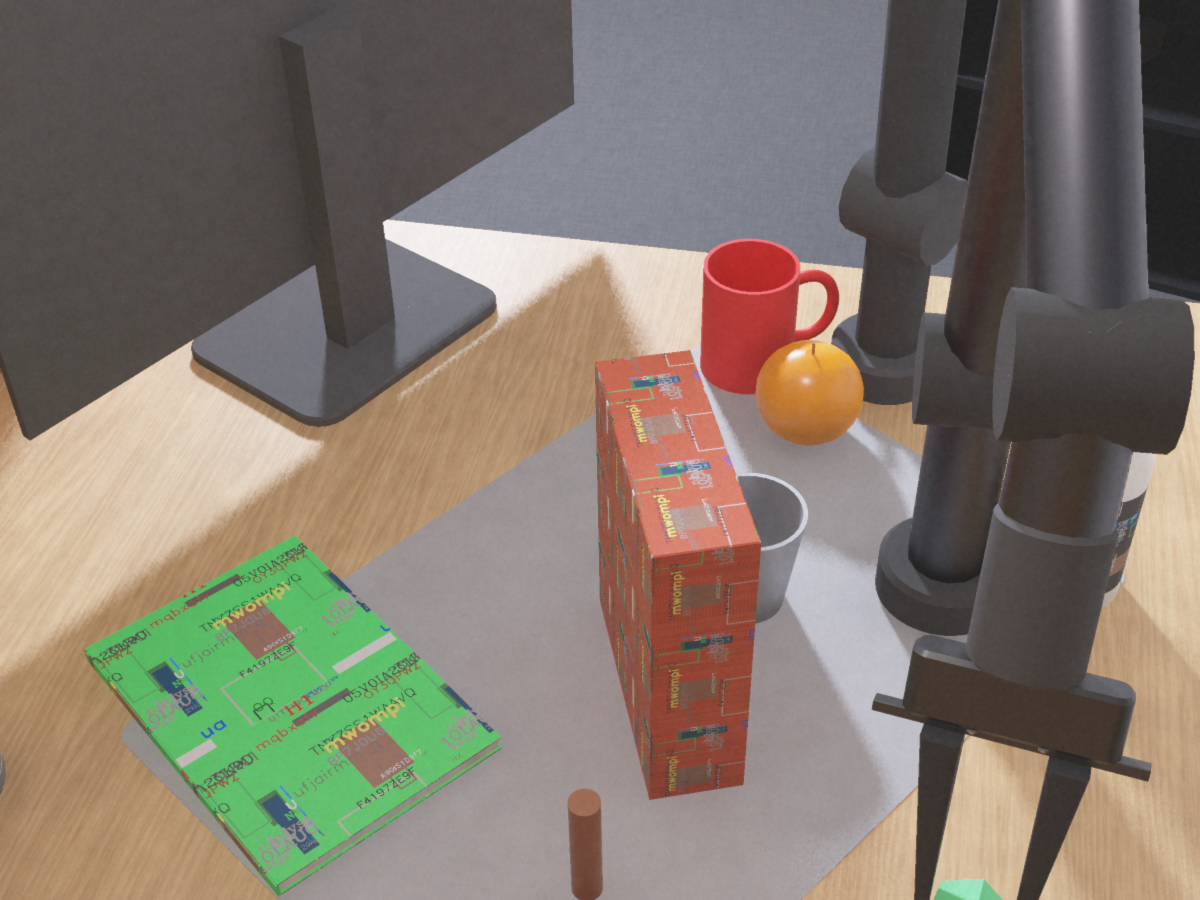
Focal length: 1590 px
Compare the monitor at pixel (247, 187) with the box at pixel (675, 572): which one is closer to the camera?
the box
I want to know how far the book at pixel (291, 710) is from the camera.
101.7cm
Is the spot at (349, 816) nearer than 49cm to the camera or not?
no
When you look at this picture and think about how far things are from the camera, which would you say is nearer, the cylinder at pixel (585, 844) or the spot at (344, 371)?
the cylinder at pixel (585, 844)
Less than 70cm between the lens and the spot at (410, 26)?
no
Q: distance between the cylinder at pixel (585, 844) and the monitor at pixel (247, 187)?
56.6cm
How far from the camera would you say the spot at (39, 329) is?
107.9cm
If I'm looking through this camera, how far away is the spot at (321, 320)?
133.5cm
